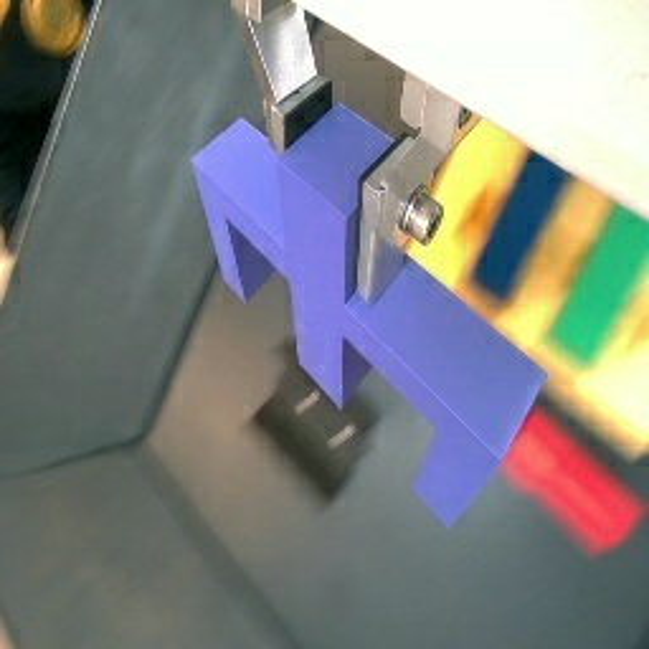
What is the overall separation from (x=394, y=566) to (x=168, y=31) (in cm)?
51.5

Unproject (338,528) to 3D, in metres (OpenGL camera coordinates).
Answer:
(0.024, -0.176, -0.452)

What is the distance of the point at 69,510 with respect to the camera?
515 millimetres

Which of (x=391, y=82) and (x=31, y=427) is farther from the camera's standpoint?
(x=31, y=427)

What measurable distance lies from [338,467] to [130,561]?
281 millimetres

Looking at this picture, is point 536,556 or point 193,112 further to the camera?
point 193,112

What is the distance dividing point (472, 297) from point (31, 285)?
49.9 cm

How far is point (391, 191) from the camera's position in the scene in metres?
0.11

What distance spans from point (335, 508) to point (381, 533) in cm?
5.5

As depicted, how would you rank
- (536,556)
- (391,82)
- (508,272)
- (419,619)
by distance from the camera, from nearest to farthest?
(508,272) < (536,556) < (419,619) < (391,82)

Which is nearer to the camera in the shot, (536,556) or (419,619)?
(536,556)

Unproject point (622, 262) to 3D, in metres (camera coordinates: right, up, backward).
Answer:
(0.229, 0.035, -0.294)

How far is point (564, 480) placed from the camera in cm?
30.6

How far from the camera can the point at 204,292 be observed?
0.54m

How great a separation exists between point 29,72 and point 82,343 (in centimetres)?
41.5

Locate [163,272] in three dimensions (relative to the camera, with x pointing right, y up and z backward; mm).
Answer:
(-201, 50, -515)

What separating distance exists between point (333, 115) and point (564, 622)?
0.41m

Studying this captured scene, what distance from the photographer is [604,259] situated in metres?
0.30

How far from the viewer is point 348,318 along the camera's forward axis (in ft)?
0.48

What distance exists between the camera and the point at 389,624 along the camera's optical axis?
0.42m

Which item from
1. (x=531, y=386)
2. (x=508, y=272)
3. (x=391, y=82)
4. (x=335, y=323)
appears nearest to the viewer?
(x=531, y=386)

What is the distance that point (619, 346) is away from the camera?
0.31m

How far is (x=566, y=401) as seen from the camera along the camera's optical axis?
1.209 ft
